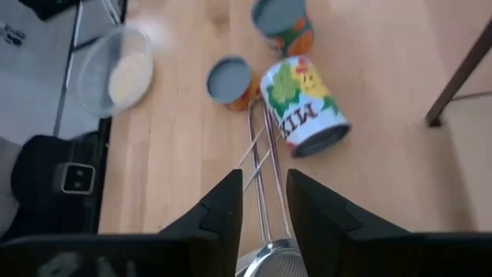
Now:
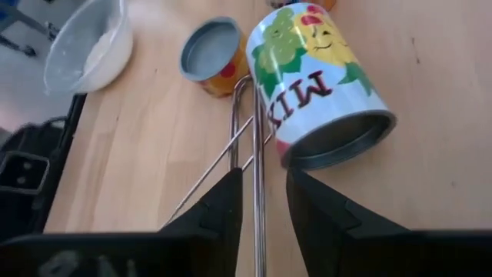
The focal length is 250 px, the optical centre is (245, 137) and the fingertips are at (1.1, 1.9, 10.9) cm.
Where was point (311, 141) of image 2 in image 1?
[307, 142]
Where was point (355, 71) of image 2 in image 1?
[329, 101]
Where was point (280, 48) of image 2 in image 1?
[285, 88]
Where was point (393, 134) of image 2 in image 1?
[351, 132]
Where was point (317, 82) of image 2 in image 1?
[309, 109]
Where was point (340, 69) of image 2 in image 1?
[321, 100]
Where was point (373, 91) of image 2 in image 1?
[339, 113]
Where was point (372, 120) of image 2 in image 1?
[339, 128]
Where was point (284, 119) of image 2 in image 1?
[291, 130]
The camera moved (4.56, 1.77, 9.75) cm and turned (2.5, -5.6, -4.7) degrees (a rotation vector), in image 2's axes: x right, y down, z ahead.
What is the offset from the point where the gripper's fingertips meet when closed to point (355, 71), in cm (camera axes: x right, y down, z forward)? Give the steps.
Same point in image 1: (329, 101)
Lens distortion: small
With the camera's turn undone = (329, 101) rotated by (-2.5, 5.6, 4.7) degrees = (359, 119)
Parallax in y = 119 - 71 = 48 px
Pixels from centre = 119 - 137 = -18 px
Depth = (focal length * move down - pixels from centre * move ahead) / parallax = (250 * 1.77 - (-18) * 9.75) / 48 = (442.5 - (-175.5)) / 48 = 618 / 48 = 12.9 cm
Right of the camera = (x - centre x) * depth / focal length = (355 - 245) * 12.9 / 250 = 5.7 cm
Down from the camera = (y - centre y) * depth / focal length = (71 - 137) * 12.9 / 250 = -3.4 cm
From the fingertips = (right, down, depth) - fingertips = (5.7, -3.4, 12.9) - (1.1, 1.9, 10.9) = (4.6, -5.3, 2.0) cm
Between the fingers? no
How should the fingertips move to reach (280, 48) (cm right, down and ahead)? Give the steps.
Same point in image 1: (285, 88)
Lens distortion: small
With the camera's turn undone = (285, 88) rotated by (-2.5, 5.6, 4.7) degrees = (314, 103)
Parallax in y = 103 - 48 = 55 px
Pixels from centre = 103 - 137 = -34 px
Depth = (focal length * move down - pixels from centre * move ahead) / parallax = (250 * 1.77 - (-34) * 9.75) / 55 = (442.5 - (-331.5)) / 55 = 774 / 55 = 14.1 cm
Right of the camera = (x - centre x) * depth / focal length = (280 - 245) * 14.1 / 250 = 2.0 cm
Down from the camera = (y - centre y) * depth / focal length = (48 - 137) * 14.1 / 250 = -5.0 cm
From the fingertips = (right, down, depth) - fingertips = (2.0, -5.0, 14.1) - (1.1, 1.9, 10.9) = (0.9, -6.9, 3.2) cm
Between the fingers? no
